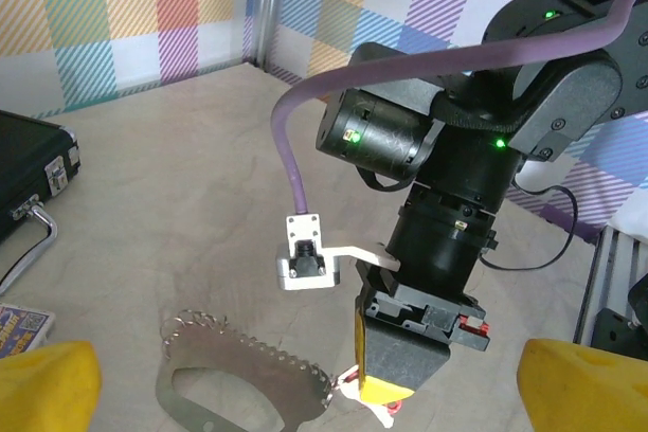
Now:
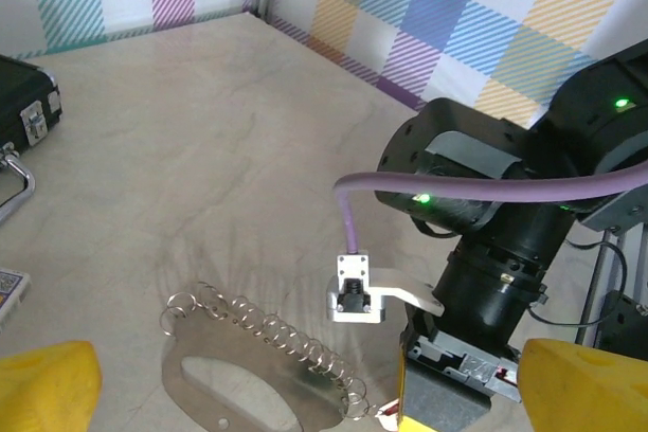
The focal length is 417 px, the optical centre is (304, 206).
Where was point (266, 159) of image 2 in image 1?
[267, 198]
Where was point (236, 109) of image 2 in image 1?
[238, 153]
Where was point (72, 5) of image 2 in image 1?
[88, 68]
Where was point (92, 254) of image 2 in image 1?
[110, 293]
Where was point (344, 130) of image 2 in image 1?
[340, 168]
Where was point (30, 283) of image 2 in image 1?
[55, 321]
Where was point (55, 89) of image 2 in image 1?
[75, 144]
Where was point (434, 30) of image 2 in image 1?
hidden
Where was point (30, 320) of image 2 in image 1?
hidden
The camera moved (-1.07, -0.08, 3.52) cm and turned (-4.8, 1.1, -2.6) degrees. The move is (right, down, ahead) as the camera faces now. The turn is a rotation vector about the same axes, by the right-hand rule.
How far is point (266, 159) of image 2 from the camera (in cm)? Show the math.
Same point in image 1: (267, 198)
Lens distortion: small
Without the rotation = (267, 198) rotated by (4.8, -1.1, 2.6) degrees = (260, 161)
Disparity in x = 260 − 266 = -6 px, too small to triangulate
Estimated depth ≈ 50.8 cm
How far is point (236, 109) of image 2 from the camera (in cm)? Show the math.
Same point in image 1: (238, 153)
Lens distortion: small
Without the rotation = (238, 153) rotated by (4.8, -1.1, 2.6) degrees = (232, 114)
Disparity in y = 114 − 109 = 5 px, too small to triangulate
Estimated depth ≈ 56.7 cm
